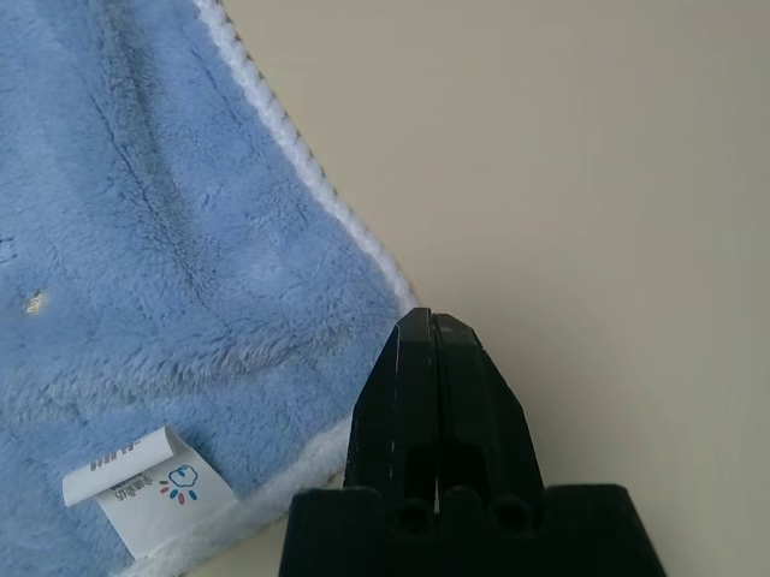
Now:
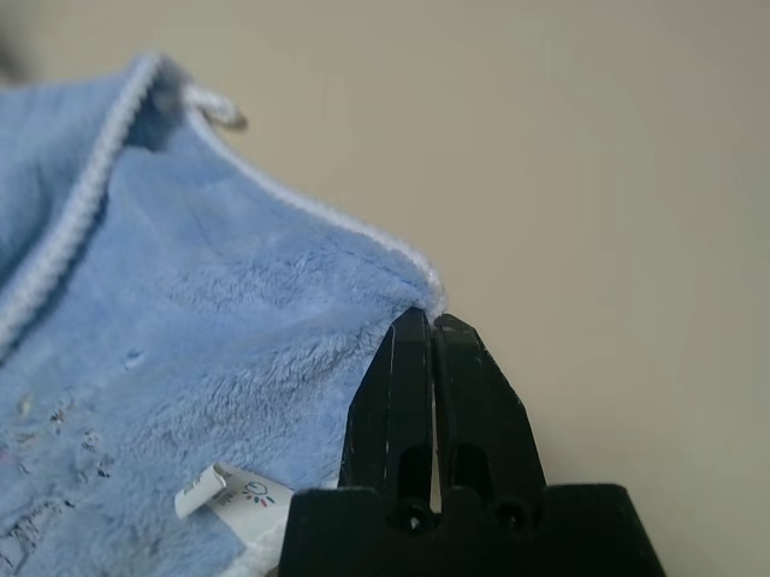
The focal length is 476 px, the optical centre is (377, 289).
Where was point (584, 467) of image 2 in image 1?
[636, 362]
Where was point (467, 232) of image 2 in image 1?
[524, 44]
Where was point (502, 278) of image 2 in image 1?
[563, 114]
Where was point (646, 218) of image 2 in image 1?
[748, 61]
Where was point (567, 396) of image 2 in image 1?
[627, 275]
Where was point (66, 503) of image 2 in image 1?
out of view
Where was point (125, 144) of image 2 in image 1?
out of view
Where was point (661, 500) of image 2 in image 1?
[715, 406]
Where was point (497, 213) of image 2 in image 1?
[565, 24]
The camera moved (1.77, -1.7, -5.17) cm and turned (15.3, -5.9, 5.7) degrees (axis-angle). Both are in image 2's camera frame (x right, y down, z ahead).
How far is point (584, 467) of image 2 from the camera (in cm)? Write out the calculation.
Same point in image 1: (636, 362)
Lens distortion: small
Without the rotation = (636, 362) rotated by (-15.3, 5.9, -5.7) degrees = (741, 477)
Shift in x = 741 − 584 = 157 px
Pixels from centre = 741 − 377 = 364 px
Depth = (focal length × move right − pixels from centre × move ahead) ÷ shift = (476 × 1.77 − 364 × (-5.17)) ÷ 157 = (842.52 − (-1881.88)) ÷ 157 = 2724.4 ÷ 157 = 17.4 cm
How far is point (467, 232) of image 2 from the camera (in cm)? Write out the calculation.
Same point in image 1: (524, 44)
Lens distortion: small
Without the rotation = (524, 44) rotated by (-15.3, 5.9, -5.7) degrees = (545, 169)
Shift in x = 545 − 467 = 78 px
Pixels from centre = 545 − 377 = 168 px
Depth = (focal length × move right − pixels from centre × move ahead) ÷ shift = (476 × 1.77 − 168 × (-5.17)) ÷ 78 = (842.52 − (-868.56)) ÷ 78 = 1711.08 ÷ 78 = 21.9 cm
